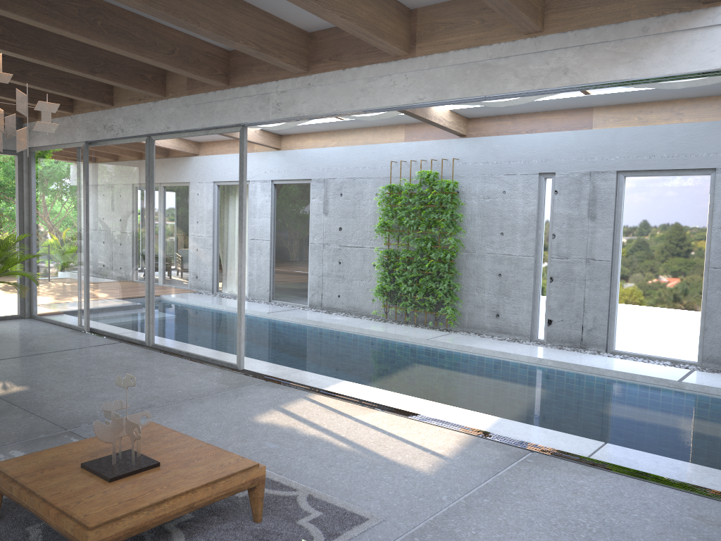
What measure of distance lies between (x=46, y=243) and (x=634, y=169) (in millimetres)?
8706

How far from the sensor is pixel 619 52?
4.24 m

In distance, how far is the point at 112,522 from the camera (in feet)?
9.30

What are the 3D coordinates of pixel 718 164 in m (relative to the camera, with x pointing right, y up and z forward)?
(4.38, 1.30, 7.63)

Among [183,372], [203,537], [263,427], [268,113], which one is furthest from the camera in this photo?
[183,372]

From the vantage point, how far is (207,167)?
7.30 metres

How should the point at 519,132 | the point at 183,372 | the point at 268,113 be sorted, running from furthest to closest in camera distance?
the point at 519,132, the point at 183,372, the point at 268,113

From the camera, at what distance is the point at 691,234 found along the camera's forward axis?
312 inches

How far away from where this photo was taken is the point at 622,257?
8.45 m

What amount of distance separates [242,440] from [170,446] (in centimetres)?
118

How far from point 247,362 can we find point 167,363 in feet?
3.01

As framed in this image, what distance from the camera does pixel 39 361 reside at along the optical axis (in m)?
7.26

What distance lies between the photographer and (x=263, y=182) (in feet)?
41.7

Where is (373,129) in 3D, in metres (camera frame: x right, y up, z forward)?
(0.23, 2.48, 11.03)

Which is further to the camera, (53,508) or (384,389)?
(384,389)

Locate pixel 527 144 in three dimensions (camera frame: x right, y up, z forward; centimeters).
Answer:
(244, 184, 916)

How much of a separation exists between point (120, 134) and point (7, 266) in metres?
2.61

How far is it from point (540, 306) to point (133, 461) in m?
7.03

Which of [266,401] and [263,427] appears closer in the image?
[263,427]

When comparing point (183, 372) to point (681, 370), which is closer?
point (183, 372)

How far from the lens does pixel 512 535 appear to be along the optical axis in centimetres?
349

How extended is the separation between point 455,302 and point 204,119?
4.81 metres

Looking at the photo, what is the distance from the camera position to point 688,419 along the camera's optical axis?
234 inches
